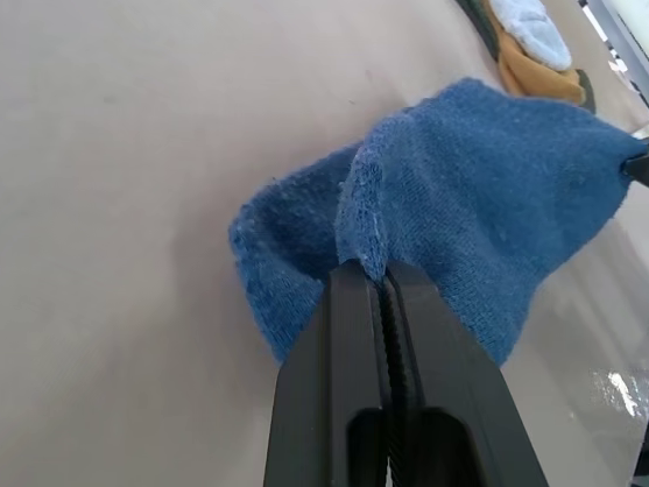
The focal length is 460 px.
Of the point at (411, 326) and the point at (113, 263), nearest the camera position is the point at (411, 326).
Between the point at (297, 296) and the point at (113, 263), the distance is 4.8 centimetres.
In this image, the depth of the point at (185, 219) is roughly 13.4 centimetres.
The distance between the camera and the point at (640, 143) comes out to 19.8 centimetres.
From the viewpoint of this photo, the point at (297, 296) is 10.5 centimetres away.
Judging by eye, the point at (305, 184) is 13.4 centimetres from the camera.
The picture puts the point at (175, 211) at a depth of 13.3 centimetres.
